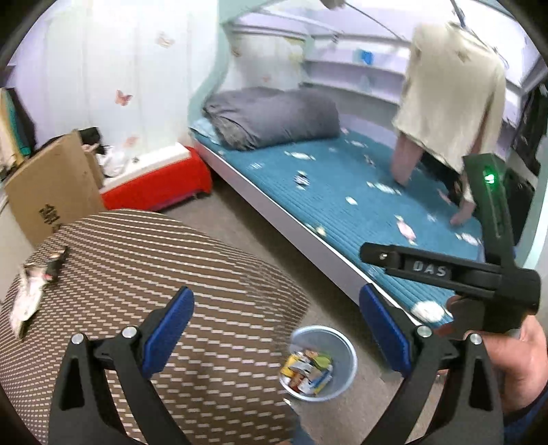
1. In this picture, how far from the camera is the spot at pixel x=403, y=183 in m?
~0.928 m
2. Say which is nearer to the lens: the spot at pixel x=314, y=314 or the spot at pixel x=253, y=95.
the spot at pixel x=314, y=314
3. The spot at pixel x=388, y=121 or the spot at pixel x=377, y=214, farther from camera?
the spot at pixel x=388, y=121
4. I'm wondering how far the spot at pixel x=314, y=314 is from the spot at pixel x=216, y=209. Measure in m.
~0.969 m
